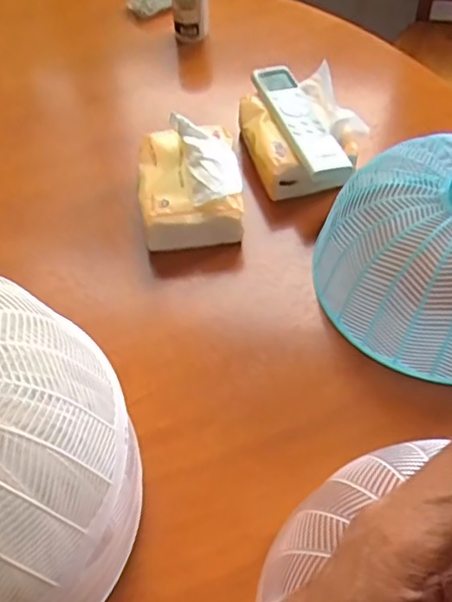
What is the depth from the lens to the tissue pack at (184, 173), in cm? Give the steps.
Opposite edges: (174, 112), (174, 251)
Actual span across the view ≈ 14.2 cm
Span in the image = 251 - 112 = 139 px
Focal length ≈ 610 px
Distance = focal length · actual span / span in the image = 610 · 14.2 / 139 = 62.3 cm
